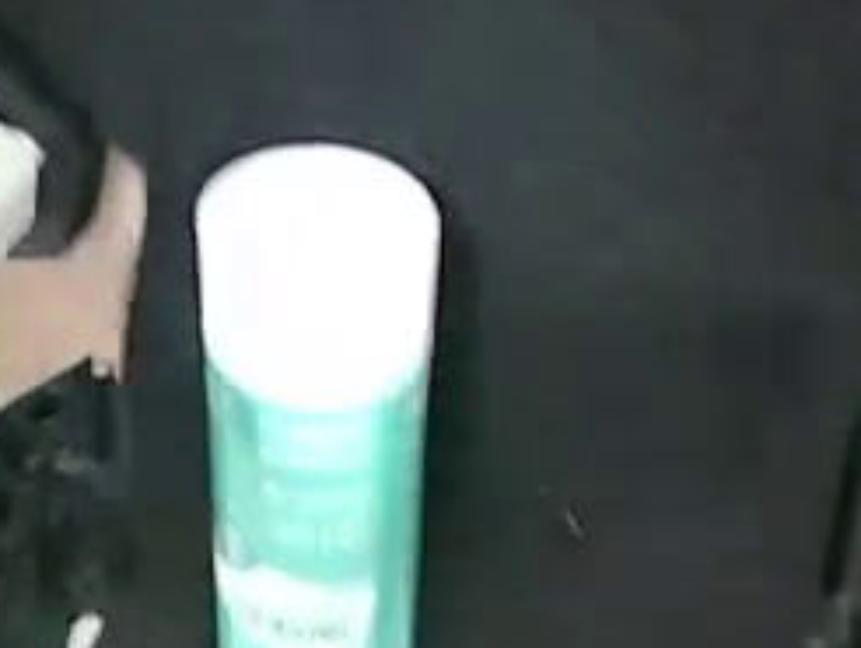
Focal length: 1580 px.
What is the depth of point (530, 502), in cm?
15.5
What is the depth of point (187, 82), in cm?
14.2
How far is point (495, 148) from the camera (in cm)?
13.5
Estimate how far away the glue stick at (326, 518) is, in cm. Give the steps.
Real span ≈ 2.0 cm
Endpoints: (211, 518), (421, 518)
Apparent span = 421 - 211 = 210 px
Distance = focal length · real span / apparent span = 1580 · 2.0 / 210 = 15.0 cm
